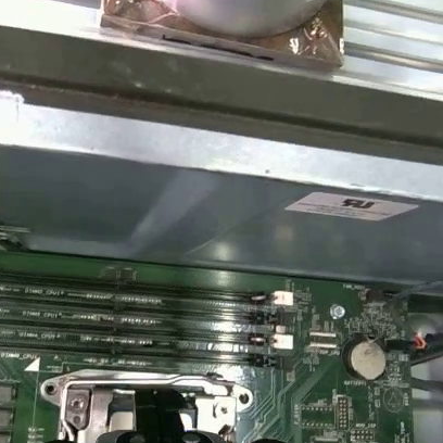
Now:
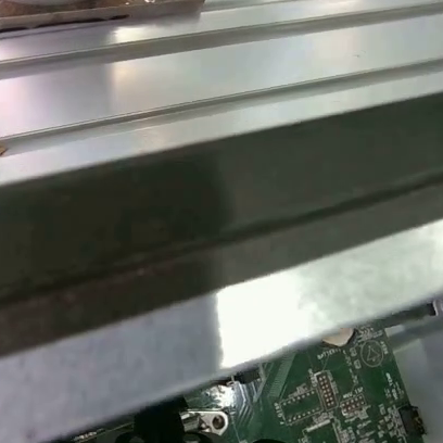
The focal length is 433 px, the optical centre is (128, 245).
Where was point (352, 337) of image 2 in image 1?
[380, 376]
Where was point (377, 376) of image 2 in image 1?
[392, 421]
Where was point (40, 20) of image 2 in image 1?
[205, 41]
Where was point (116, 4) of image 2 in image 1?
[267, 47]
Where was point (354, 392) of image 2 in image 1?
[367, 425]
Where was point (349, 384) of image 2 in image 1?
[364, 417]
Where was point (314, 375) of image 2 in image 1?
[336, 395]
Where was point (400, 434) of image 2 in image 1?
out of view
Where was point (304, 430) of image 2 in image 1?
[313, 437]
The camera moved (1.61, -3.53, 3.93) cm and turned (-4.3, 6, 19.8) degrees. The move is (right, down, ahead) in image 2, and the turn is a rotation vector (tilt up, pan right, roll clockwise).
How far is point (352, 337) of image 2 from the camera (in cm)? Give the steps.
Match in image 1: (380, 376)
Lens distortion: small
Corrected for the turn = (380, 376) rotated by (4.3, -6, -19.8) degrees = (342, 257)
Parallax in y = 257 - 337 = -80 px
Pixels from centre = 257 - 245 = 12 px
Depth = (focal length * move down - pixels from centre * move ahead) / parallax = (433 * (-3.53) - 12 * 3.93) / (-80) = (-1528.49 - 47.16) / (-80) = -1575.65 / (-80) = 19.7 cm
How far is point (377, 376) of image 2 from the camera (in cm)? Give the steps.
Match in image 1: (392, 421)
Lens distortion: small
Corrected for the turn = (392, 421) rotated by (4.3, -6, -19.8) degrees = (364, 292)
Parallax in y = 292 - 376 = -84 px
Pixels from centre = 292 - 245 = 47 px
Depth = (focal length * move down - pixels from centre * move ahead) / parallax = (433 * (-3.53) - 47 * 3.93) / (-84) = (-1528.49 - 184.71) / (-84) = -1713.2 / (-84) = 20.4 cm
